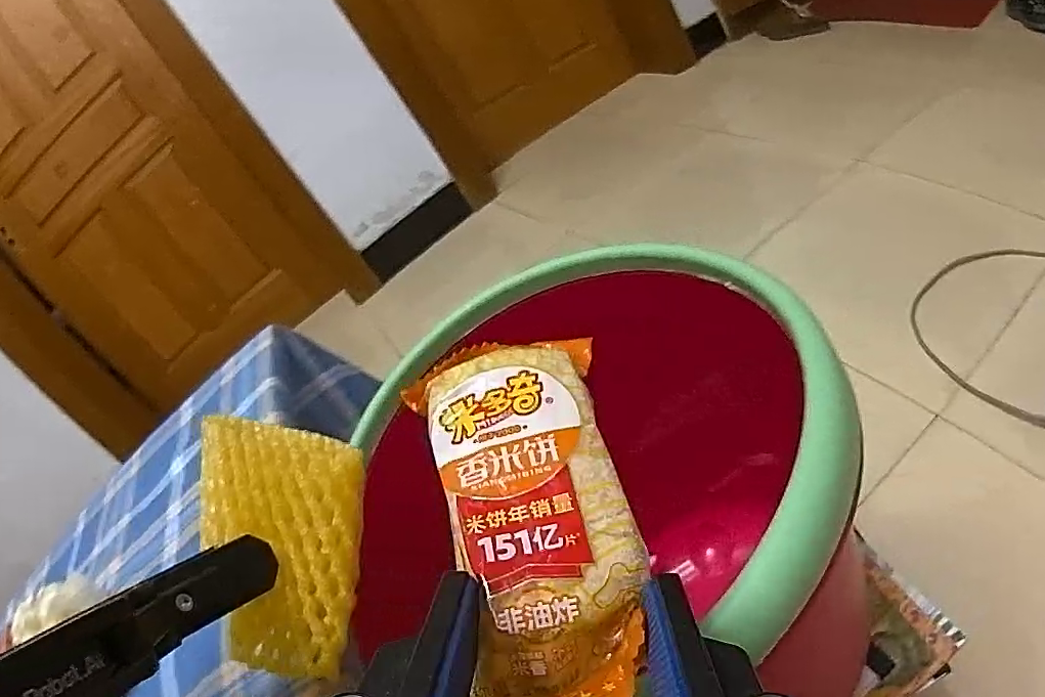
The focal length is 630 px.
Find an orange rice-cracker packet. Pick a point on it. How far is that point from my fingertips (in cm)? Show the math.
Where the fingertips would meet: at (571, 601), depth: about 12.9 cm
Orange rice-cracker packet: at (541, 519), depth: about 12.4 cm
Ahead = object depth - fingertip depth = 12.4 - 12.9 = -0.5 cm
Right of the fingertips: about -0.6 cm
Down from the fingertips: about -1.8 cm
Total distance = sqrt(ahead^2 + right^2 + down^2) = sqrt((-0.5)^2 + (-0.6)^2 + (-1.8)^2) = 2.0 cm
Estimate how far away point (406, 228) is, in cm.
174.5
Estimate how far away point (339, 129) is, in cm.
150.6
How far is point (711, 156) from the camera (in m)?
1.423
